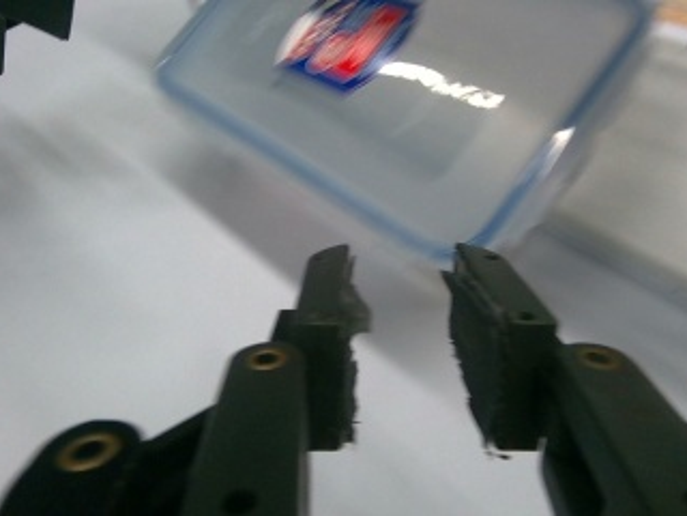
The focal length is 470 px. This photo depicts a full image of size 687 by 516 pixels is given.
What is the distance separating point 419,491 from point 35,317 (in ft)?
0.662

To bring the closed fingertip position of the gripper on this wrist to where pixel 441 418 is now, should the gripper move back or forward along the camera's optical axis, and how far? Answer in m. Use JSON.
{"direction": "forward", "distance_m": 0.072}

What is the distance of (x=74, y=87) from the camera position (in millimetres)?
352

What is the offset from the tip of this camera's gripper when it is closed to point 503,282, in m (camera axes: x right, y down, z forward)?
(0.016, -0.002, -0.027)

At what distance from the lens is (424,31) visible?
200 millimetres

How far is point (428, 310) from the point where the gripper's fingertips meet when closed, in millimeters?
104

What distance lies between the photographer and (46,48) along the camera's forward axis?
387 mm

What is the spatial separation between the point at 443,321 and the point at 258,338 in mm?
84

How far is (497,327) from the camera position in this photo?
75 millimetres

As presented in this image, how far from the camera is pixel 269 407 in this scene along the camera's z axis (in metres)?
0.059

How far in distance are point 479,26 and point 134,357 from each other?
0.211 metres

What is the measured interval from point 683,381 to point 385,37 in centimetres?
18.9

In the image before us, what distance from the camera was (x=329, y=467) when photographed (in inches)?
7.09

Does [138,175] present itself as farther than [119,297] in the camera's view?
Yes

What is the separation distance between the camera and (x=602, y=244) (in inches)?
8.31

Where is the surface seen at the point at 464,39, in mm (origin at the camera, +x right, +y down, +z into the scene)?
(51, -92, 194)

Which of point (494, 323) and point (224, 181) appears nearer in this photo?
point (494, 323)

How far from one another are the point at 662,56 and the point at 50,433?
382 mm

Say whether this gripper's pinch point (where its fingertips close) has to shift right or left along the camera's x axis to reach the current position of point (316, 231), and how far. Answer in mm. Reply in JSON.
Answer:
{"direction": "left", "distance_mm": 27}

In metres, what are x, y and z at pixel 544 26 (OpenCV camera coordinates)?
(0.081, -0.093, 0.184)

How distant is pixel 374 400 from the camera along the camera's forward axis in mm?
192

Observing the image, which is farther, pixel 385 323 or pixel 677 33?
pixel 677 33

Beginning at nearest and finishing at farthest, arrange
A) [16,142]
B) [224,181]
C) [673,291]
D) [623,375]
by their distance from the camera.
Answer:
[623,375] < [673,291] < [224,181] < [16,142]

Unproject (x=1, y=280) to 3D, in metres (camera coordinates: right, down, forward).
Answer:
(-0.181, 0.012, 0.254)

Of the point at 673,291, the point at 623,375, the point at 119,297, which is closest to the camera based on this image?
the point at 623,375

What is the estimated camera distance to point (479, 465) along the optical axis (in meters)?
0.173
